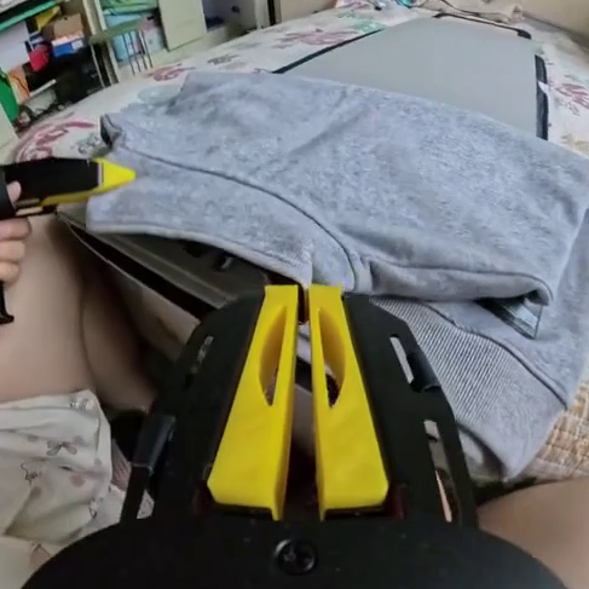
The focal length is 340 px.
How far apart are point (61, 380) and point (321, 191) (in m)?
0.337

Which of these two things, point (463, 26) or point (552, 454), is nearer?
point (552, 454)

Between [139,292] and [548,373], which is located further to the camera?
[139,292]

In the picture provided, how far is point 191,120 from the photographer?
41.0cm

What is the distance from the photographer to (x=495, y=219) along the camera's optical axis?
9.96 inches

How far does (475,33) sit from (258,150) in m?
1.141

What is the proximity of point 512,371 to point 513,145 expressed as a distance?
0.269 metres

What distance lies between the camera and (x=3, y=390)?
25.9 centimetres

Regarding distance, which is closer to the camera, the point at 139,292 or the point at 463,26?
the point at 139,292

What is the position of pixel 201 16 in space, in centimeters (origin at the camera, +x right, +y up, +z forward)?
(-77.5, 227.9, 219.4)

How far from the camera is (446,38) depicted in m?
0.766

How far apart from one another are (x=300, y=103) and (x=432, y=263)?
0.994ft

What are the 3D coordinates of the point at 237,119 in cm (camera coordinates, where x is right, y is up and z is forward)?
(-7.0, 21.5, 38.4)

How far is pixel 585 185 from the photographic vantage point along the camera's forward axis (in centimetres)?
27.3

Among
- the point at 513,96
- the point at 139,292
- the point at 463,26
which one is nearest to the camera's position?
the point at 139,292

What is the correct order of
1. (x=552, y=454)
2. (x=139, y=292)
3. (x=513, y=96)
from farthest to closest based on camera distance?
1. (x=513, y=96)
2. (x=139, y=292)
3. (x=552, y=454)

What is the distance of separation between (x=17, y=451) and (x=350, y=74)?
0.682 m

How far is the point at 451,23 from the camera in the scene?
0.982 m

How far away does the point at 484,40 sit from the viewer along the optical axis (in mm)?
795

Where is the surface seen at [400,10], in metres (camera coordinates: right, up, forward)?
(0.480, 1.304, 1.196)

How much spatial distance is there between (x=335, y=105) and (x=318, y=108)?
0.075 ft

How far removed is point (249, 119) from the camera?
1.252ft

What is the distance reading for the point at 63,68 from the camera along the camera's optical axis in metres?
1.774
